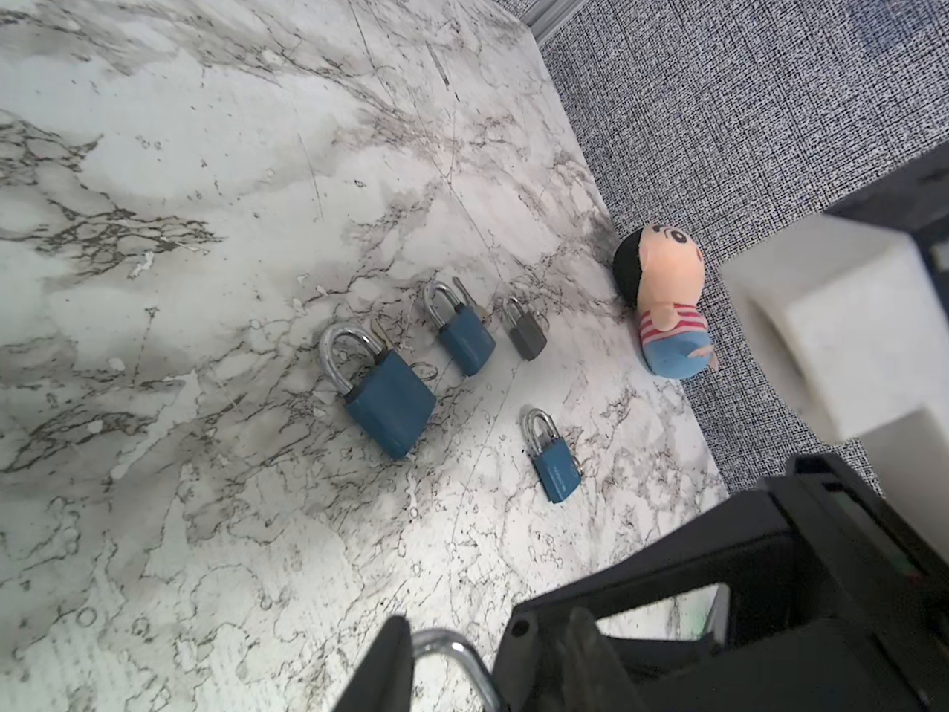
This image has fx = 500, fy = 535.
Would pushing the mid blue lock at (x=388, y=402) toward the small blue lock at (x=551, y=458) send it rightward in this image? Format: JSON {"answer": "yes"}
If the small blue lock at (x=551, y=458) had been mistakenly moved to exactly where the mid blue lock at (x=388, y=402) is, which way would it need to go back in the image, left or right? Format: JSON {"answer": "right"}
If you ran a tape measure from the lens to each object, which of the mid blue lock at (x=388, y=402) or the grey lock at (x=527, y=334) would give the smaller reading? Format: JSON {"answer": "the mid blue lock"}
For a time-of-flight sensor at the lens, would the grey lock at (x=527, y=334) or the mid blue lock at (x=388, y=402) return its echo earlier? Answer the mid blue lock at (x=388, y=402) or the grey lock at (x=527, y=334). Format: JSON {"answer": "the mid blue lock"}
